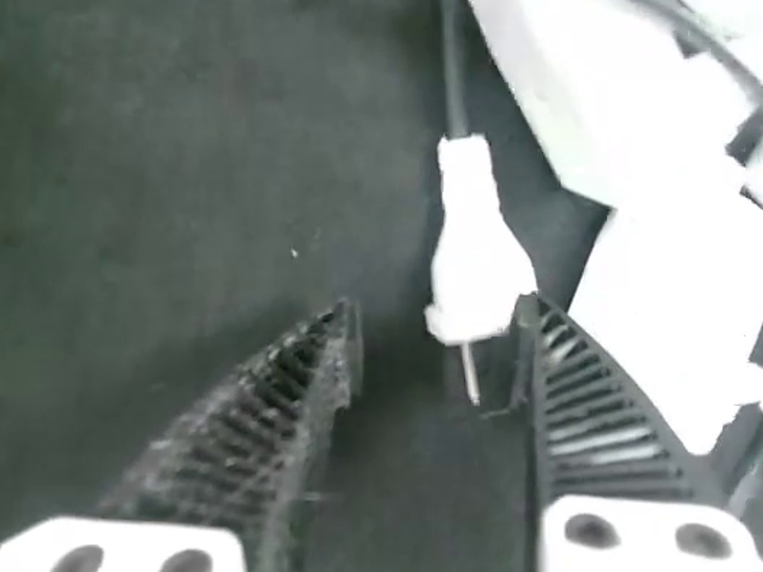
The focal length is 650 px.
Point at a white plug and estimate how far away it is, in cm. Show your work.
Position in the image: (481, 266)
Opposite edges: (477, 339), (491, 165)
Size in the image = √((491 - 477)² + (339 - 165)²) = 175 px
Physical size ≈ 3.6 cm
Distance = focal length · physical size / size in the image = 650 · 3.6 / 175 = 13.4 cm
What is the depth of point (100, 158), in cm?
11.7
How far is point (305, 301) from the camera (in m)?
0.134
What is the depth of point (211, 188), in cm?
12.3
